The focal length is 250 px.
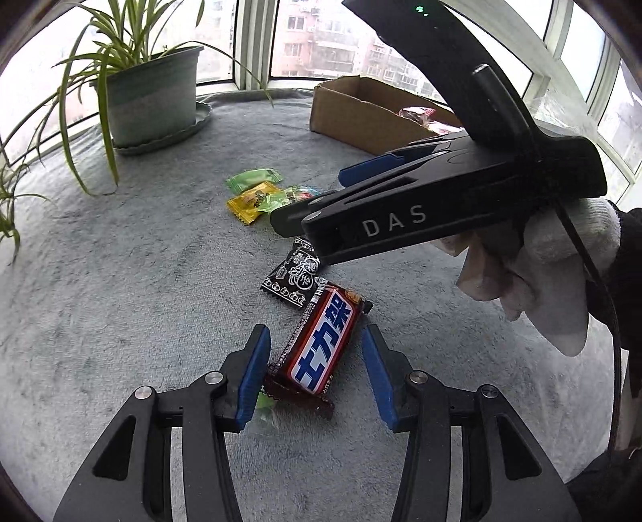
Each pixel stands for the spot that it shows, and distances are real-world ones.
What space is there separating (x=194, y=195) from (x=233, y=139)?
0.107m

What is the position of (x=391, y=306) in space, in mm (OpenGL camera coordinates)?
(50, -26, -157)

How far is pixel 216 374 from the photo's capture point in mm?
77

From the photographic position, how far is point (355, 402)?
0.392 feet

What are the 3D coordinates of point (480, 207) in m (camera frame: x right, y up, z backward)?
(0.049, 0.018, -0.060)

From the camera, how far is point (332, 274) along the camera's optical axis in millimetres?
165

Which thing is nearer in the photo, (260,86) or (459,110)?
(459,110)

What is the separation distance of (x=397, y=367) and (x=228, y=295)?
0.351ft

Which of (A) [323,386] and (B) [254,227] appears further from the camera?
(B) [254,227]

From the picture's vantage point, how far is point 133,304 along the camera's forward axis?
129 millimetres

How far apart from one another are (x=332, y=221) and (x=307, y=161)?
18.5 cm

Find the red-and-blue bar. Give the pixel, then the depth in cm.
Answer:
[321, 349], 11.6 cm

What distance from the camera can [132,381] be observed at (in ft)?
0.337

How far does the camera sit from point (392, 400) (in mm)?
69

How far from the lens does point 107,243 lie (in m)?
0.150

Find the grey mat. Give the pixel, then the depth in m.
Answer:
[120, 301], 0.128 m

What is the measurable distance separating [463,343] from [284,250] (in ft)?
0.476

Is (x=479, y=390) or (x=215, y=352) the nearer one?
(x=479, y=390)

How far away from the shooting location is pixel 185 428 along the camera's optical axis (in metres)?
0.051
